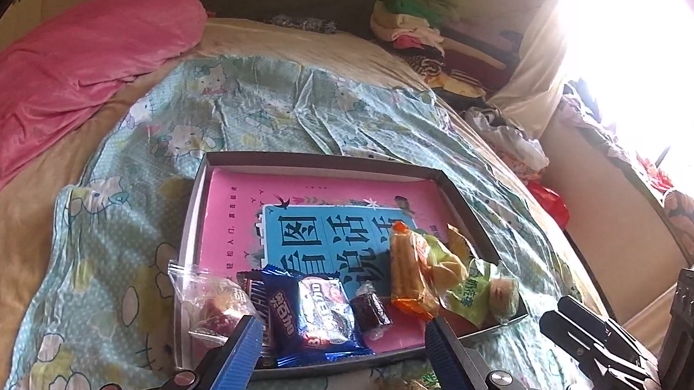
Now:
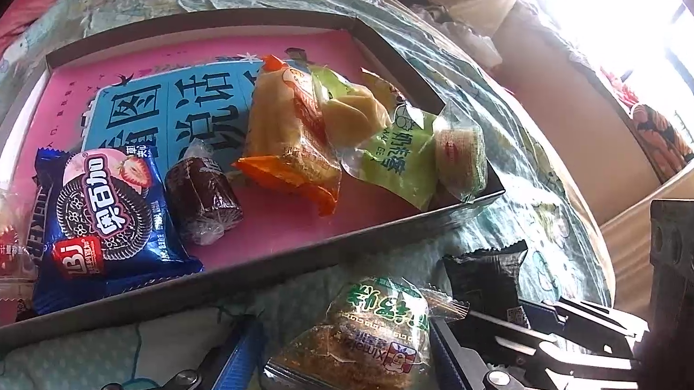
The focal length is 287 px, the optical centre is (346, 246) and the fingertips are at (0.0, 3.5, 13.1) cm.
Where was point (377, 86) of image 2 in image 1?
[457, 242]
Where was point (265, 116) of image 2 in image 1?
[401, 270]
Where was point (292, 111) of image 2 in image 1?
[418, 270]
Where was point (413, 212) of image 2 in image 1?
[474, 330]
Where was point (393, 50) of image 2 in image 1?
[467, 207]
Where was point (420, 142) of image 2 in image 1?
[481, 286]
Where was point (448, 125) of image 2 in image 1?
[498, 274]
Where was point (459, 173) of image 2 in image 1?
[501, 306]
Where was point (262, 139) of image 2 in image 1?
[402, 285]
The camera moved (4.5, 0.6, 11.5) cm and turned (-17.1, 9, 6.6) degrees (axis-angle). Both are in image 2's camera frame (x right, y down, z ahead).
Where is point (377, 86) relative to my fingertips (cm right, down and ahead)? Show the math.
Same point in image 1: (457, 242)
Lens distortion: too large to triangulate
Depth by eye ≈ 17.4 cm
Right of the camera ≈ 2.1 cm
Down from the camera ≈ -10.9 cm
From the fingertips = (right, down, depth) - fingertips = (2.1, -10.9, 17.4) - (0.0, 3.5, 13.1) = (2.1, -14.4, 4.3) cm
Would the fingertips close on that exact spot? no
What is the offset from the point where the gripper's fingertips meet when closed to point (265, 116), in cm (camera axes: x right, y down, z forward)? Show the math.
Same point in image 1: (401, 270)
Lens distortion: too large to triangulate
Depth by eye ≈ 12.1 cm
Right of the camera ≈ -3.8 cm
Down from the camera ≈ -6.1 cm
From the fingertips = (right, down, depth) - fingertips = (-3.8, -6.1, 12.1) - (0.0, 3.5, 13.1) = (-3.8, -9.6, -1.0) cm
Would the fingertips close on that exact spot? no
